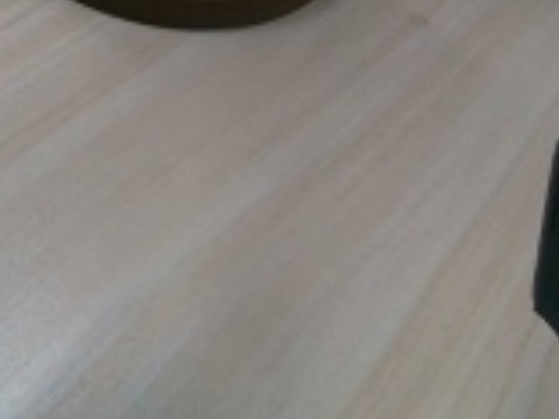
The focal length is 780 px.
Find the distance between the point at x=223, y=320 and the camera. 15.0 cm.
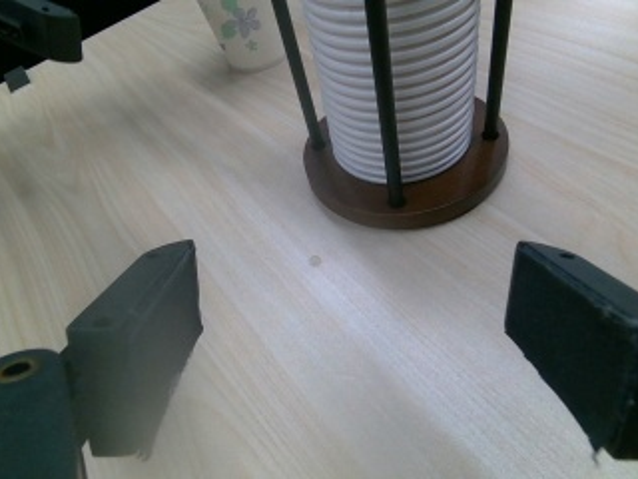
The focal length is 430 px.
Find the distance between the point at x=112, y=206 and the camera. 26.8 cm.
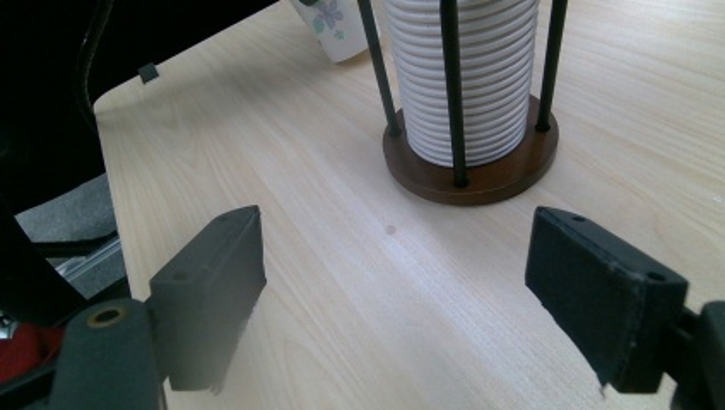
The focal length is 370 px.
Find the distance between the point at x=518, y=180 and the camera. 20.3 cm.
